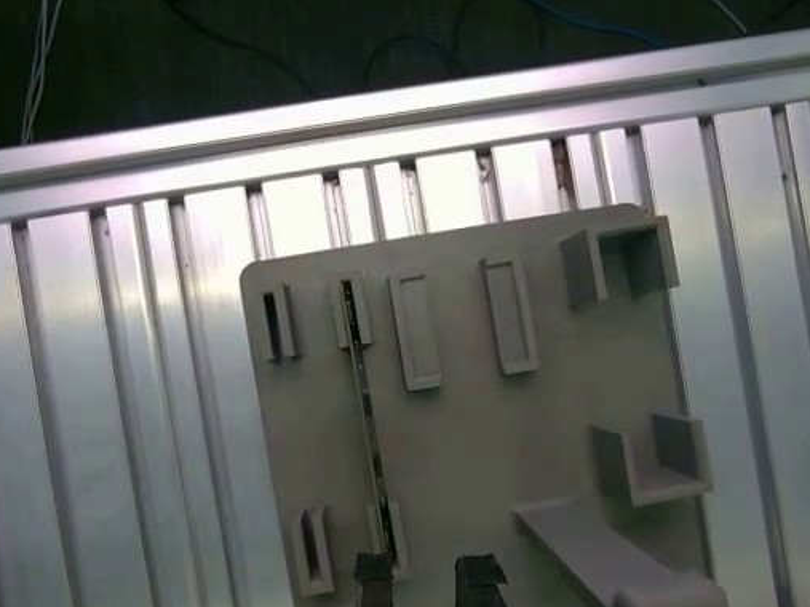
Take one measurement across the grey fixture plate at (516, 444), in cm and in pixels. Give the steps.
True size ~ 20.8 cm
Opposite edges: (273, 478), (682, 411)
Size in the image = sqrt((682 - 273)**2 + (478 - 411)**2) = 414 px
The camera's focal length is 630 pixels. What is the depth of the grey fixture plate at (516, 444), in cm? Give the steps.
Depth = focal length * true size / size in the image = 630 * 20.8 / 414 = 31.7 cm
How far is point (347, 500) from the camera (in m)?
0.31
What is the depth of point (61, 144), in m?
0.32
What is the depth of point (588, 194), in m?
0.33
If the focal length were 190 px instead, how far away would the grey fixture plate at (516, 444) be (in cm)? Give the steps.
Depth = focal length * true size / size in the image = 190 * 20.8 / 414 = 9.5 cm
